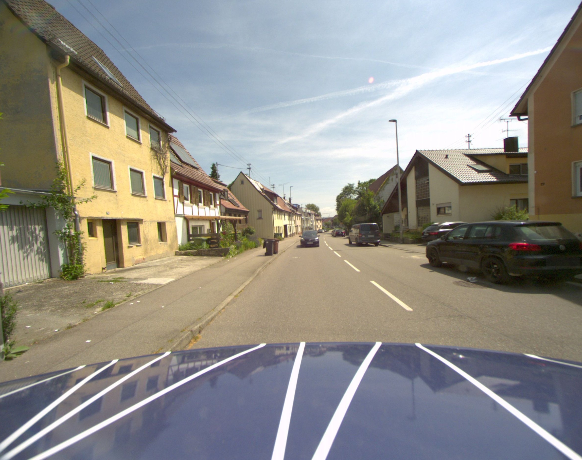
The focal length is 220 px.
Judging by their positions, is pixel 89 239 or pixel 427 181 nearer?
pixel 89 239

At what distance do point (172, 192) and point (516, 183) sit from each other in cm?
2303

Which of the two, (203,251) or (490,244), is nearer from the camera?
(490,244)

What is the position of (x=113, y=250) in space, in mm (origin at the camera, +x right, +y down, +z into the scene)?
(-6914, 822, 9209)

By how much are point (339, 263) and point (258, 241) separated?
9.58 metres

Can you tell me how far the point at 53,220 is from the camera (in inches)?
276

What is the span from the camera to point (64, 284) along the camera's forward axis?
6985 millimetres

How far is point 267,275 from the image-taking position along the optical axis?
8382 millimetres

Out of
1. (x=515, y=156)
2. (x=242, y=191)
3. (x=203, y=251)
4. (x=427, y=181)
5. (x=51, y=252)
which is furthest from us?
(x=242, y=191)

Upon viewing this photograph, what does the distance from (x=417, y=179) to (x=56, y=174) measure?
24564 millimetres

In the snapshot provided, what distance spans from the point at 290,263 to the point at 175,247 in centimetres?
670

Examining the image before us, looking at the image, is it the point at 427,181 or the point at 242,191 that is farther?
the point at 242,191

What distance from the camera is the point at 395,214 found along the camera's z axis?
114 ft

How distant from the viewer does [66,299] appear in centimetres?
561

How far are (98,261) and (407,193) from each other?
26.4m

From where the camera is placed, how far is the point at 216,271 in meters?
8.91

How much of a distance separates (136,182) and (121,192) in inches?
46.3

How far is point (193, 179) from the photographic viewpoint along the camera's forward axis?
50.5ft

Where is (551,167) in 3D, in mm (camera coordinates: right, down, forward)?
(11356, -2730, 9102)

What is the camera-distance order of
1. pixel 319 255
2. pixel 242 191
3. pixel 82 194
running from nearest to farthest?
1. pixel 82 194
2. pixel 319 255
3. pixel 242 191

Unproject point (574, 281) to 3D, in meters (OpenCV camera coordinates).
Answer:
(6.12, 1.10, 4.47)

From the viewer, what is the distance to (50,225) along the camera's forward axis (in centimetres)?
694

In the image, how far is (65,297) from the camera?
19.0ft
